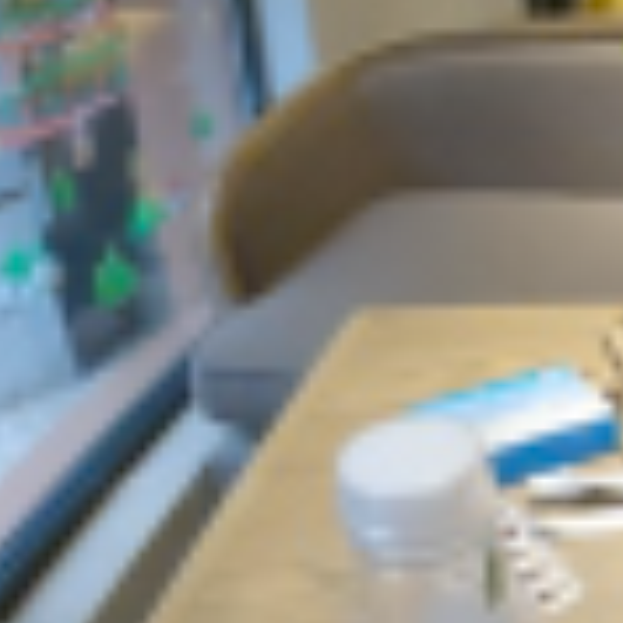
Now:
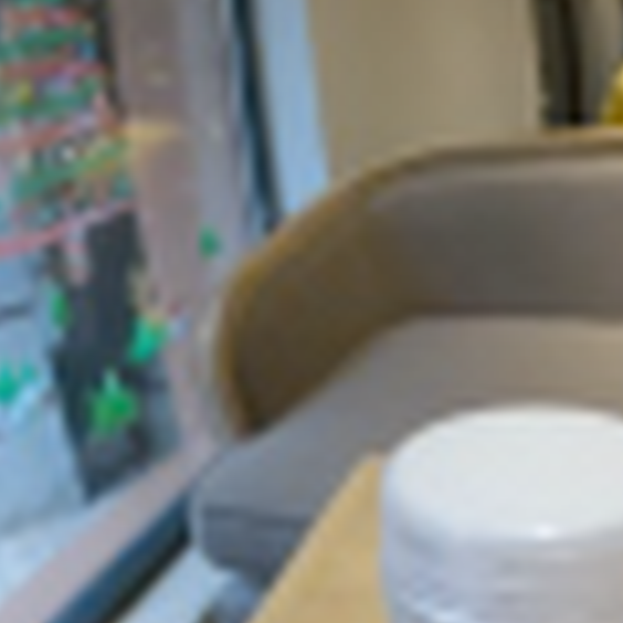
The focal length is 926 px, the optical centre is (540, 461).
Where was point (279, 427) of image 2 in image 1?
[273, 292]
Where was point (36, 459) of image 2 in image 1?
[37, 335]
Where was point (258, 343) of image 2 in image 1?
[252, 217]
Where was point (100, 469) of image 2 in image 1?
[92, 344]
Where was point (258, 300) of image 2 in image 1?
[251, 179]
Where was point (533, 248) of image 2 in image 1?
[509, 127]
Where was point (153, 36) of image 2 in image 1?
out of view
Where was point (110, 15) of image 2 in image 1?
out of view
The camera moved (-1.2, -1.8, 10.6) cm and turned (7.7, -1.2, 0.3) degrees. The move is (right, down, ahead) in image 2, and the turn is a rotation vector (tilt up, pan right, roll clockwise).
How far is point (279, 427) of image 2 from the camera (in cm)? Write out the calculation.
In image 1: (273, 292)
Lens distortion: too large to triangulate
Depth by eye ≈ 121.2 cm
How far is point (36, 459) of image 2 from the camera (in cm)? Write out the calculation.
In image 1: (37, 335)
Lens distortion: too large to triangulate
Depth by eye ≈ 110.6 cm
